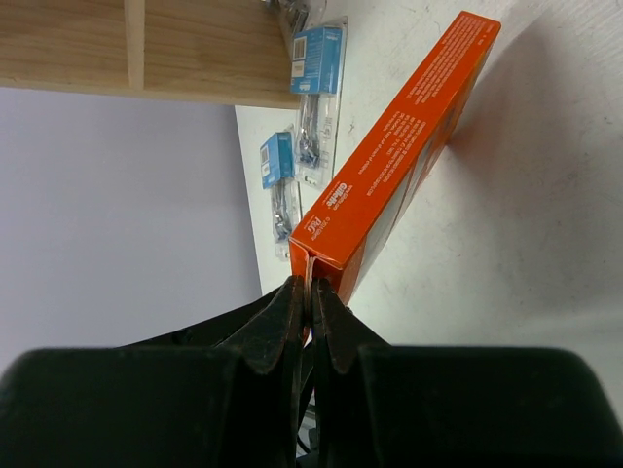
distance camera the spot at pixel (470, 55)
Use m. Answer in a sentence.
From where the picture was taken, the spot at pixel (470, 55) is about 0.196 m away.
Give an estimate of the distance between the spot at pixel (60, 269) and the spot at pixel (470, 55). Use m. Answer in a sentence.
The real-world distance between the spot at pixel (60, 269) and the spot at pixel (470, 55) is approximately 0.696 m.
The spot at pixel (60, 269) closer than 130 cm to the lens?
yes
